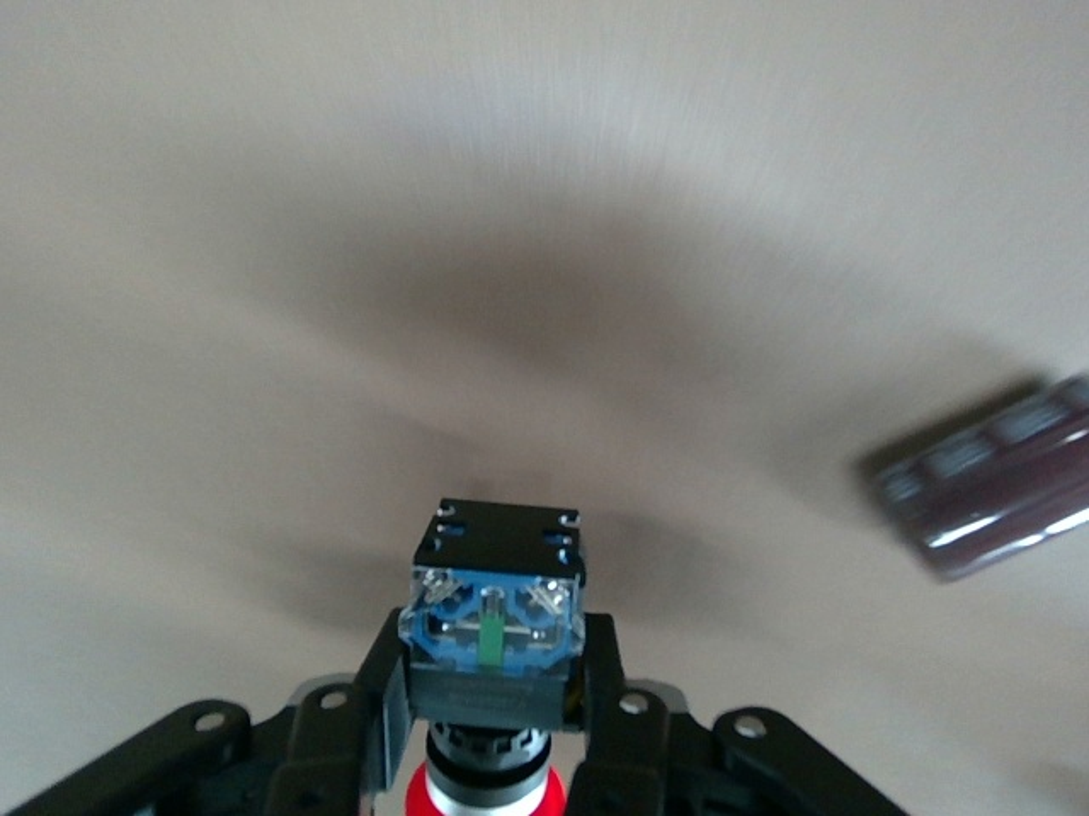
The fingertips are 23 millimeters off the work surface.
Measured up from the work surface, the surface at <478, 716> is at 46 millimeters.
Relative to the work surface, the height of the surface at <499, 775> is 44 millimeters.
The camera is 161 millimeters above the work surface.
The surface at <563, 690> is 46 millimeters above the work surface.
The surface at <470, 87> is 0 millimeters above the work surface.
